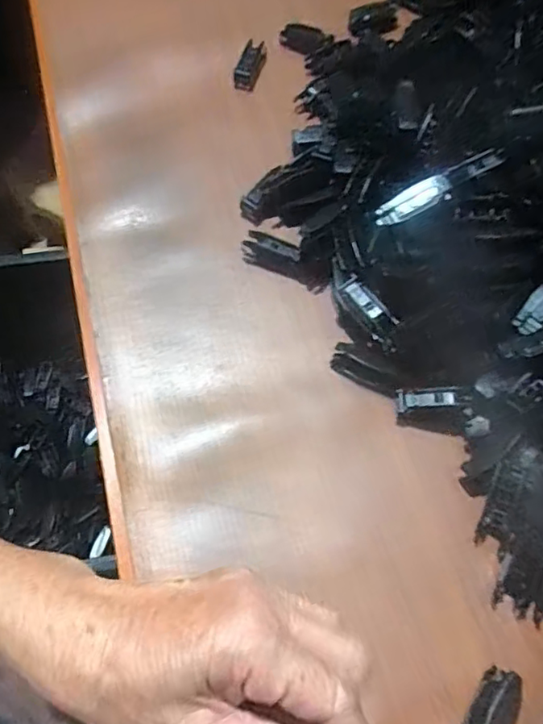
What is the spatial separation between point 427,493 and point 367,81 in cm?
33.3

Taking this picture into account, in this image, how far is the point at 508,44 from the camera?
43.0 cm

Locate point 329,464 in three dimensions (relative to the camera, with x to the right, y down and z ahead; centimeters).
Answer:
(3.6, 6.3, 35.8)

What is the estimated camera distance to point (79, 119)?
493 millimetres

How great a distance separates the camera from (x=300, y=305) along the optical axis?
1.351 ft

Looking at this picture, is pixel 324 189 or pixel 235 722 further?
pixel 324 189

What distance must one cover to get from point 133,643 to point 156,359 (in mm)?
206

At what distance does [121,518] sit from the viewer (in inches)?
13.39

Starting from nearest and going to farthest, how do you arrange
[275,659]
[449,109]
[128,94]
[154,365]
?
[275,659] < [154,365] < [449,109] < [128,94]

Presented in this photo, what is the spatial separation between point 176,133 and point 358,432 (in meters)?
0.279

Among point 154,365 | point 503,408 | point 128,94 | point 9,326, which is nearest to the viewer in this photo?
point 503,408

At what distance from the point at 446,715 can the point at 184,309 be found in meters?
0.286

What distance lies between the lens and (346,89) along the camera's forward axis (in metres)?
0.482

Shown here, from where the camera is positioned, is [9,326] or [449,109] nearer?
[449,109]

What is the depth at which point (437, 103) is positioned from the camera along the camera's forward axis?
435 millimetres

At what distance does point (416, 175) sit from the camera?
394 millimetres

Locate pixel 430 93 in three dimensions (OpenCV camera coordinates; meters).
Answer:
(0.121, -0.204, 0.439)

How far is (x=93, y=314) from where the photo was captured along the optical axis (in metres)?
0.397

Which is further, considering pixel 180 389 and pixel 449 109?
pixel 449 109

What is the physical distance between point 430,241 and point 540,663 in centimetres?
25.1

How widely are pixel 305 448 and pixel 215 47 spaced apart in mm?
404

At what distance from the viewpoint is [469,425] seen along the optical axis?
0.359 metres

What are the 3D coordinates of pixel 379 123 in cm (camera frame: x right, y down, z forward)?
(7.9, -17.3, 42.1)
